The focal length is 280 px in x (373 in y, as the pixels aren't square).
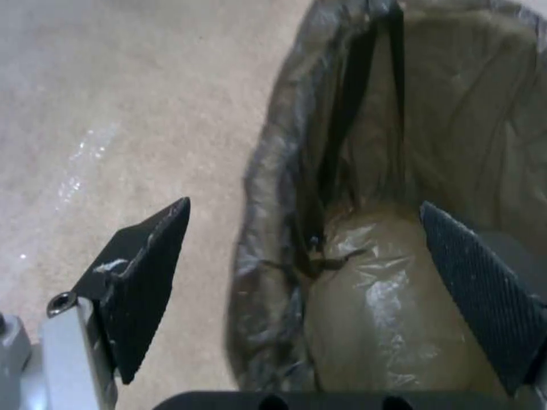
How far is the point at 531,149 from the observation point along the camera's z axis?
0.692ft

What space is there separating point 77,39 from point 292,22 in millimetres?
409

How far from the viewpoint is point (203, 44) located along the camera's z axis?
0.528 meters

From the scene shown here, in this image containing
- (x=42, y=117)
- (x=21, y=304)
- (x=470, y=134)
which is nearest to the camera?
(x=470, y=134)

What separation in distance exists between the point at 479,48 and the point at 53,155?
527mm

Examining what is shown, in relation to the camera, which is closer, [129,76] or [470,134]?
[470,134]

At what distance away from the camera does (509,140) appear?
219mm

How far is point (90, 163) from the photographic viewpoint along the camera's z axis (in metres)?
0.414

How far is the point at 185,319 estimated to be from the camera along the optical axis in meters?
0.333

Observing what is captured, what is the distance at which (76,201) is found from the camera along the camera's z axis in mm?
389

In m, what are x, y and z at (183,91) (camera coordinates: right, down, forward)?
(-0.154, -0.148, 0.478)

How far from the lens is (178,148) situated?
1.417ft

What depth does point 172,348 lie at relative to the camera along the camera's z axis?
320 millimetres

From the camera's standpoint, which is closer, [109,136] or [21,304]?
[21,304]

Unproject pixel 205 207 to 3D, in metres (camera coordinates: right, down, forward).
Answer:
(-0.096, 0.001, 0.395)

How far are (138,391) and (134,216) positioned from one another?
0.170 meters

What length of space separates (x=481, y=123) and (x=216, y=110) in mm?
364

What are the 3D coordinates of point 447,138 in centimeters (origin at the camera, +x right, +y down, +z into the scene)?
(15.5, -4.6, 25.0)

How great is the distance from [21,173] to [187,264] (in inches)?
10.85

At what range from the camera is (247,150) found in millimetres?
439

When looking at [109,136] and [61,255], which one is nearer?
[61,255]

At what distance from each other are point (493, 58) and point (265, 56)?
0.392m

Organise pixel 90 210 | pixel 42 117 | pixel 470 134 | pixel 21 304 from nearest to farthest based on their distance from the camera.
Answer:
pixel 470 134 < pixel 21 304 < pixel 90 210 < pixel 42 117
